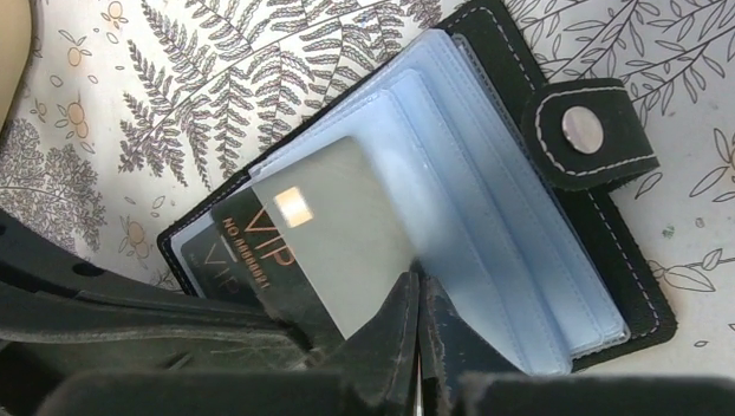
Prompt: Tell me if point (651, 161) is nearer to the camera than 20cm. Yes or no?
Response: yes

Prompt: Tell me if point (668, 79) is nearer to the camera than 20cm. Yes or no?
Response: yes

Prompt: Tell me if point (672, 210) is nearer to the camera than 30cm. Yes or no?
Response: yes

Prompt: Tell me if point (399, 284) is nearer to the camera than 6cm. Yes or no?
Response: no

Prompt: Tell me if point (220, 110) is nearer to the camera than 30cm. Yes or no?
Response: yes

